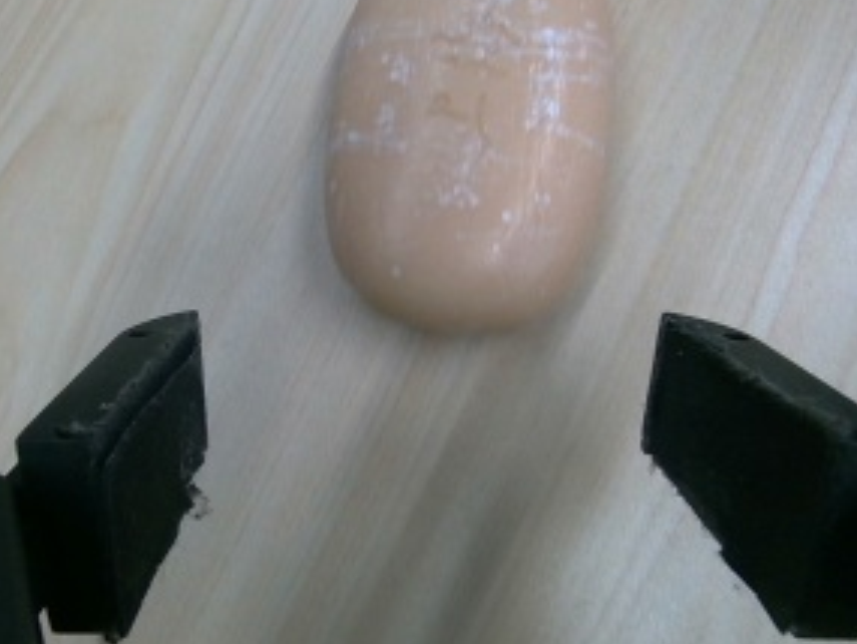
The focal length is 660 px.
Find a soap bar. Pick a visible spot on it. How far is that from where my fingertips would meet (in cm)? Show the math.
Where the fingertips would meet: at (425, 356), depth ≈ 11.4 cm
Soap bar: at (470, 133), depth ≈ 12.6 cm
Forward = object depth - fingertip depth = 12.6 - 11.4 = 1.2 cm
Right of the fingertips ≈ 1.0 cm
Down from the fingertips ≈ -4.2 cm
Total distance = √(forward² + right² + down²) = √(1.2² + 1.0² + (-4.2)²) = 4.5 cm
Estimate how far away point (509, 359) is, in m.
0.146
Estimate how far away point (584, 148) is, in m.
0.127
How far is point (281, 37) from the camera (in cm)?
16.4
